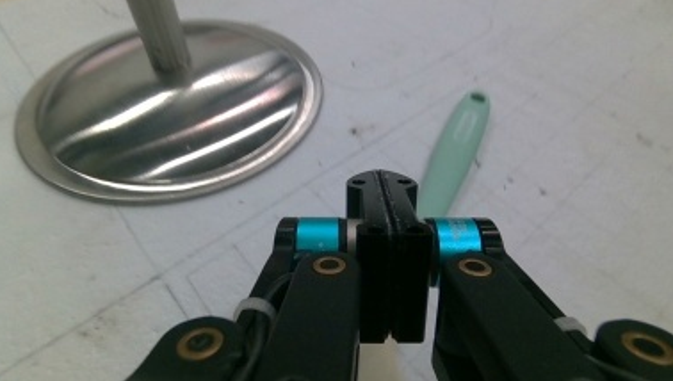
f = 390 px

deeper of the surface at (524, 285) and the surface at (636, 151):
surface at (636, 151)
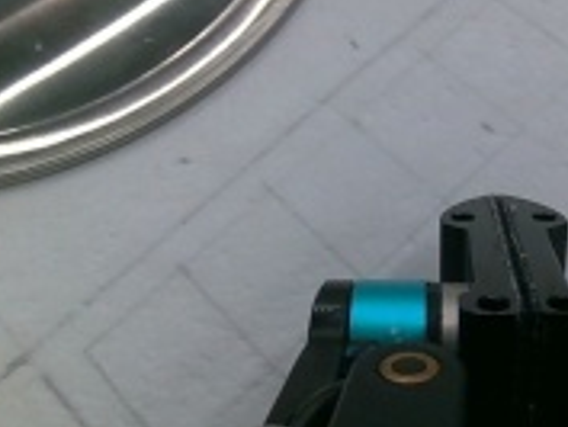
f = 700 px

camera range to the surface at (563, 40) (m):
0.127
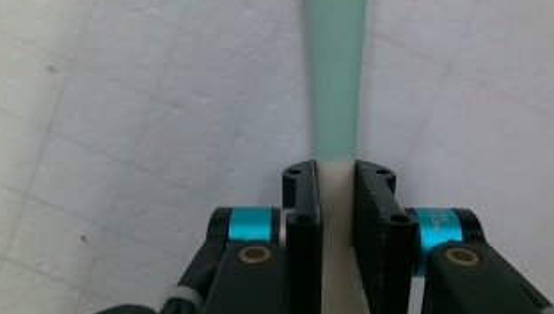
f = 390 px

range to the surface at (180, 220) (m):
0.109
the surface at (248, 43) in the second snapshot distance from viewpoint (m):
0.140
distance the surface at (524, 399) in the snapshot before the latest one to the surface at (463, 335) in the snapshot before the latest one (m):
0.010
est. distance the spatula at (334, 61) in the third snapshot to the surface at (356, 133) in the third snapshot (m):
0.020
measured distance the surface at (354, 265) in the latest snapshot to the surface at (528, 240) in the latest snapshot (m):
0.055
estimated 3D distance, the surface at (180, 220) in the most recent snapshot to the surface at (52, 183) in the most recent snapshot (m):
0.037
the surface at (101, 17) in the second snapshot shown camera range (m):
0.146
